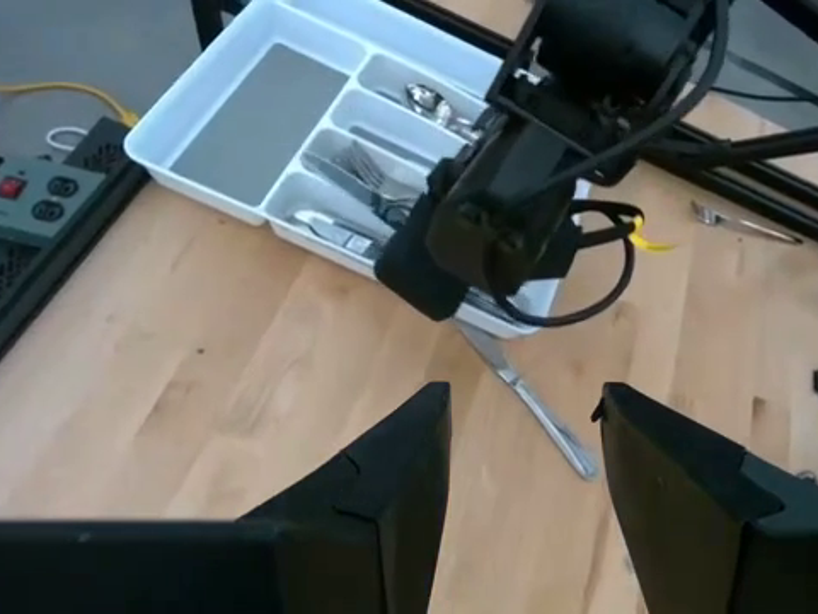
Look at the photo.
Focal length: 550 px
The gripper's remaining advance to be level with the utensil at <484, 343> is 38.1cm.
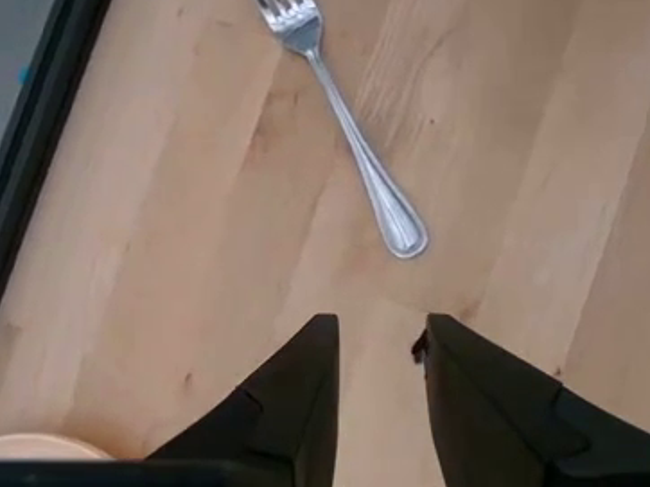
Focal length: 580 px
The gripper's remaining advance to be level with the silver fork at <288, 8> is 24.2cm.
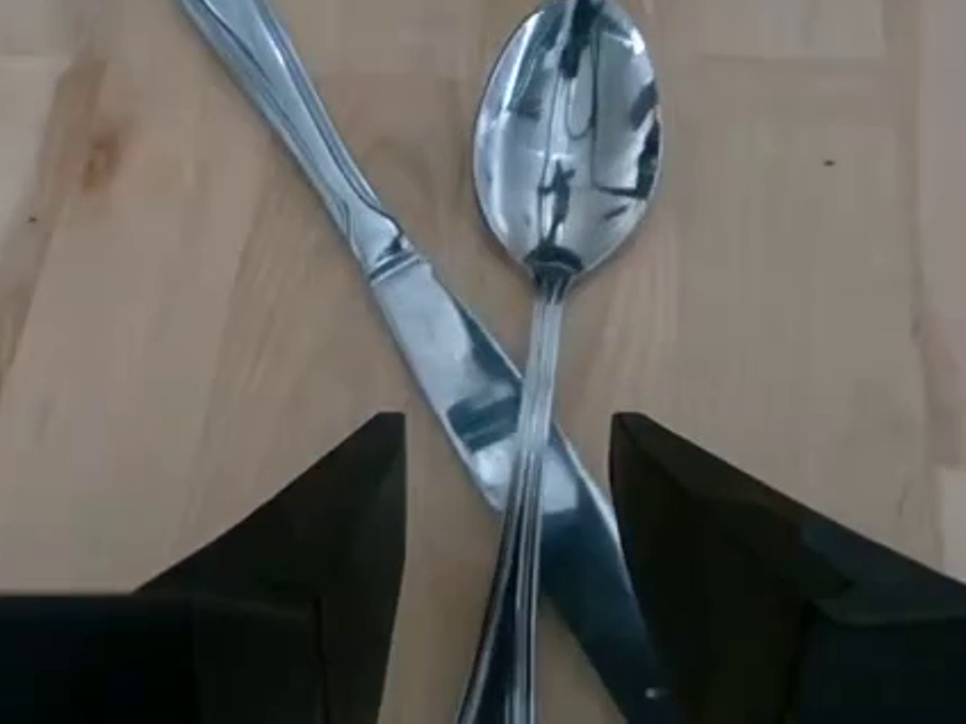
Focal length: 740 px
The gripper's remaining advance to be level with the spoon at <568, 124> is 6.3cm.
